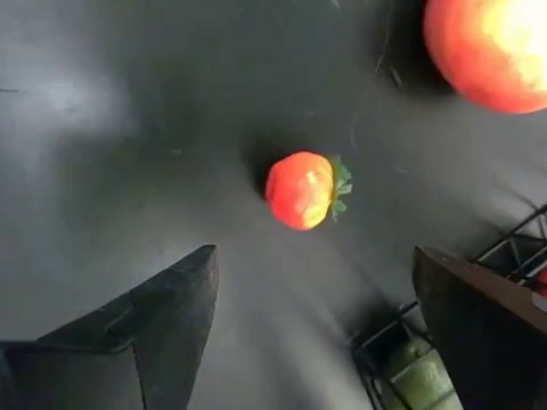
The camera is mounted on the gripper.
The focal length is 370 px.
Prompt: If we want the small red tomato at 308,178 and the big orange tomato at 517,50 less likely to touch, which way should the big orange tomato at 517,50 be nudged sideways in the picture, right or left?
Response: Right

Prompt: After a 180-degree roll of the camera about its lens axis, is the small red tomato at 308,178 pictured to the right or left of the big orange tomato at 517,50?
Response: Right

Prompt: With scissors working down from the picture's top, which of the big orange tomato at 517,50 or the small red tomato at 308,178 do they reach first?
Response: The big orange tomato

